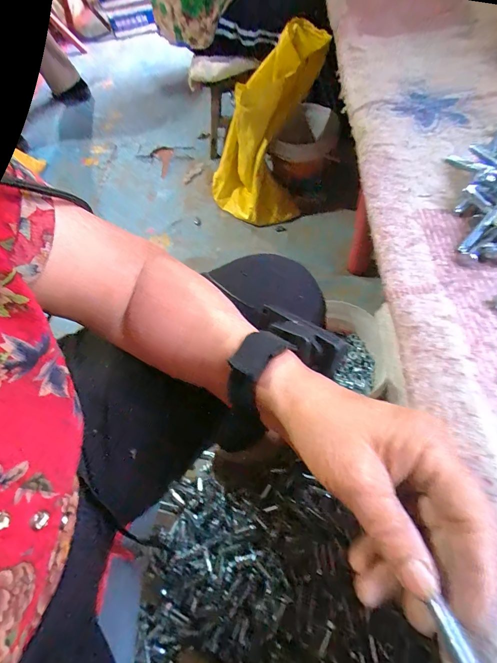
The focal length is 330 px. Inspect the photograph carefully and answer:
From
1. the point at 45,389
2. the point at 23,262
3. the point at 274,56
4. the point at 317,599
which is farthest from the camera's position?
the point at 274,56

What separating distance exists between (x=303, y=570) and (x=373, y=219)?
481 millimetres

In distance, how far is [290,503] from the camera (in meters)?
0.563

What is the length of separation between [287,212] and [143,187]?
0.590 meters

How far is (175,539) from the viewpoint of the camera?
1.899ft

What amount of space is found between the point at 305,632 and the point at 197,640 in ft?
0.563

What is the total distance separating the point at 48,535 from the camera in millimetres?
237

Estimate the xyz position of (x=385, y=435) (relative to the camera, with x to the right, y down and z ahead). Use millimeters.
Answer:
(66, 50, 159)

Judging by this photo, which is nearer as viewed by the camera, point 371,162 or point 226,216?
point 371,162

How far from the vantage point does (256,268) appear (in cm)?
33.1

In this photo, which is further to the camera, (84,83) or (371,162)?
(84,83)

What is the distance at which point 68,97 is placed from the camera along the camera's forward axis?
1390 mm

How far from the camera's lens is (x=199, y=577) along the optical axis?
526 mm

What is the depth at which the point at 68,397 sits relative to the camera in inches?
10.76

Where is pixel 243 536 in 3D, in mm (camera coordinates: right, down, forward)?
(-8, 327, 526)

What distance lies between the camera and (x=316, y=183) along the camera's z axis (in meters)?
0.995

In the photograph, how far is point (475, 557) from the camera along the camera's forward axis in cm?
13.7

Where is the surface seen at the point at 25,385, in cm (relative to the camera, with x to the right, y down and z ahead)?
(-16.5, 4.0, 24.4)

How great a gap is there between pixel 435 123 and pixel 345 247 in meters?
0.544

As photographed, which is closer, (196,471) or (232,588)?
(232,588)

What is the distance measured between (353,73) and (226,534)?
2.349 feet

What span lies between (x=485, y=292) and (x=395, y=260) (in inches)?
2.82

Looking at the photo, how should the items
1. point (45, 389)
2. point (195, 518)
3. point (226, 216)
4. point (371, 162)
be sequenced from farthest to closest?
point (226, 216)
point (195, 518)
point (371, 162)
point (45, 389)
